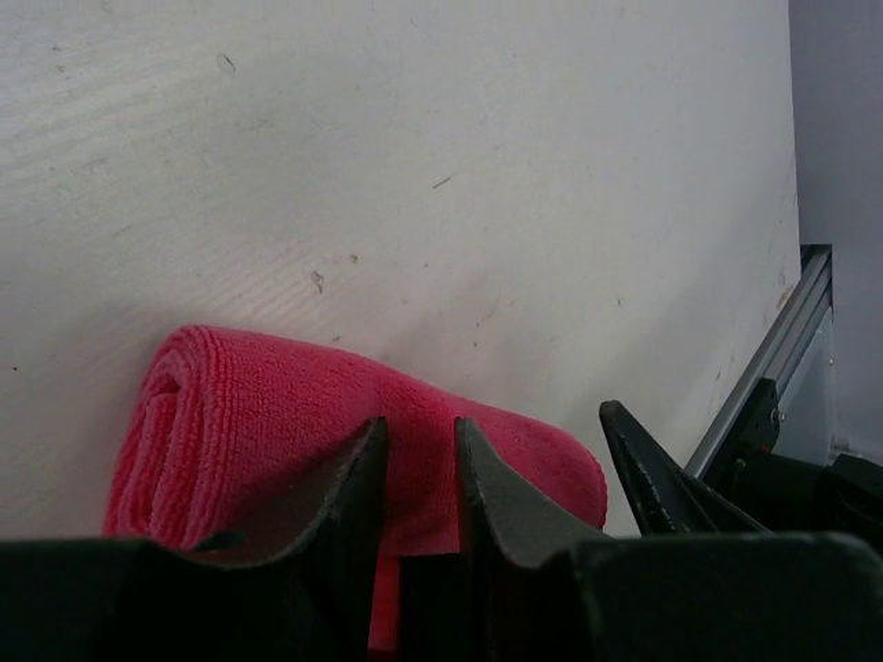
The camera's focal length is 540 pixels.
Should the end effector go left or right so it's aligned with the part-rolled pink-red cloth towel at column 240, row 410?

left

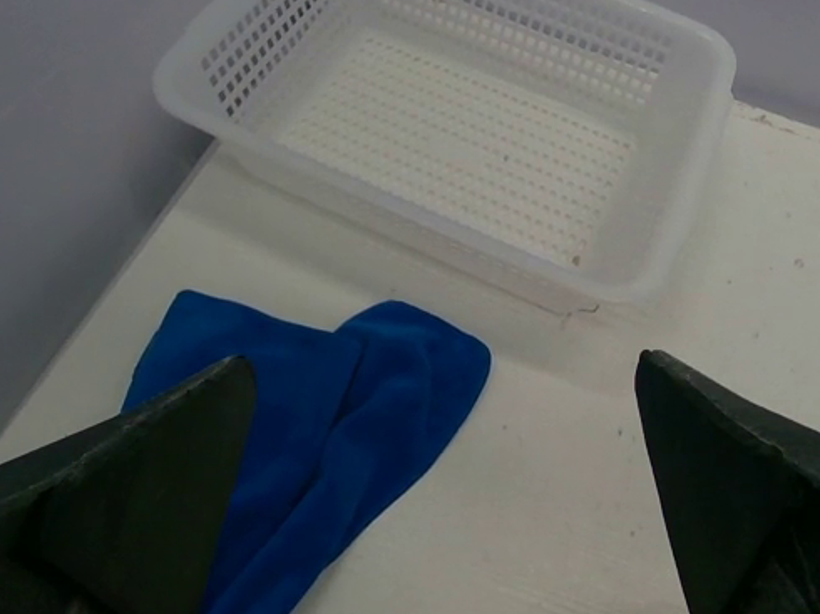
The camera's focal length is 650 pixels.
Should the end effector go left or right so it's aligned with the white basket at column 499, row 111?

right

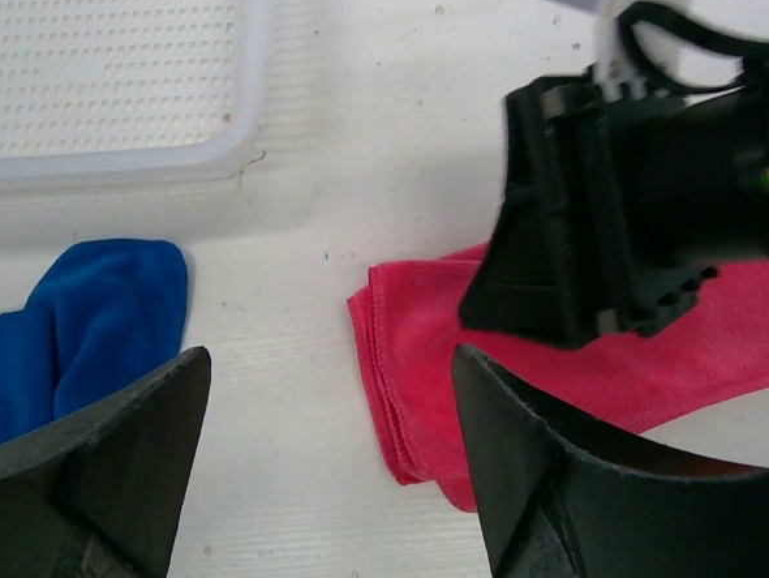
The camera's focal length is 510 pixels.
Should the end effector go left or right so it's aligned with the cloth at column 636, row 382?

right

